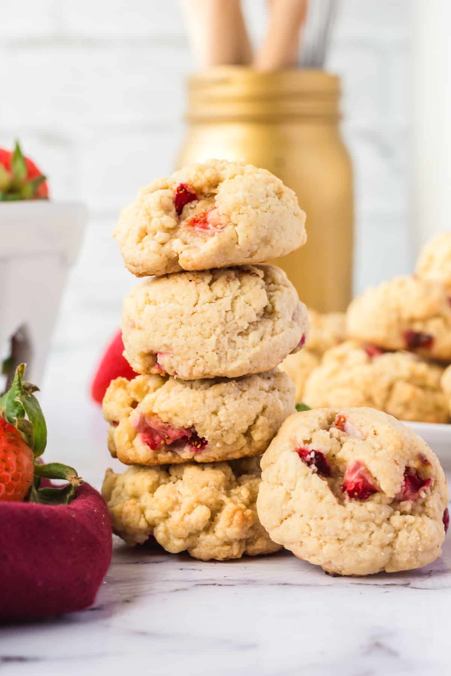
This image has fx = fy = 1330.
From the image, the width of the gold mason jar near 290,153 is estimated at 3.4 inches.
In terms of distance to the camera, between the bottom cookie in stack near 190,508 and the fresh strawberry near 111,368 the larger belongs to the fresh strawberry.
The distance from the camera to the strawberry cookie near 209,220 is 15.4 inches.
The actual length of the strawberry cookie near 209,220 is close to 2.2 inches.
The chunk of strawberry in cookie near 167,434 and the bottom cookie in stack near 190,508 are 0.9 inches apart.
Between the gold mason jar near 290,153 and the chunk of strawberry in cookie near 167,434, the one that lies farther from the camera is the gold mason jar.
